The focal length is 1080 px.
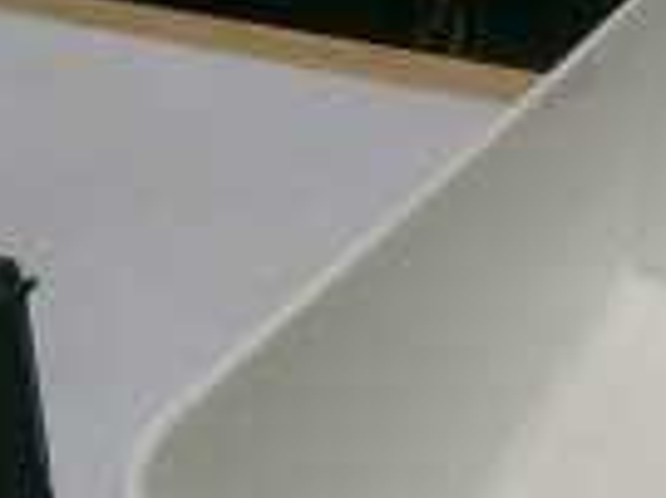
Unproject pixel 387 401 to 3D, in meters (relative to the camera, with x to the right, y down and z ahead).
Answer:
(0.011, 0.029, 0.205)

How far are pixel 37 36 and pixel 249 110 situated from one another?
0.534 feet

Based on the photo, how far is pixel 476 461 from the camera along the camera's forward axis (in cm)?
25.4

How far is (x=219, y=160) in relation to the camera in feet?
1.485

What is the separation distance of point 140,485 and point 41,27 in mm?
511

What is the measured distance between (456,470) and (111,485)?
0.296 ft

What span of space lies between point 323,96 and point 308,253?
15.3 centimetres

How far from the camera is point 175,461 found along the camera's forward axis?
0.149 m

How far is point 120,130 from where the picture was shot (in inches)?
18.89

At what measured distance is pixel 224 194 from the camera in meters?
0.422

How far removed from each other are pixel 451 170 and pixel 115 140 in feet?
0.944

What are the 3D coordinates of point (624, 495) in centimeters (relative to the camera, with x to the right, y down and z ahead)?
(7.3, 6.2, 26.3)

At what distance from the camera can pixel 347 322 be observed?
0.183 m

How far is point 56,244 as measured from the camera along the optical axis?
0.391 m

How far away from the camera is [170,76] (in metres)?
0.540

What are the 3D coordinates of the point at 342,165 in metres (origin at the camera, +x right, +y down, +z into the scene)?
(0.005, -0.034, 0.443)

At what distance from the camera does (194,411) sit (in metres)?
0.151

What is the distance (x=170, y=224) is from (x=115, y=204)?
0.030m
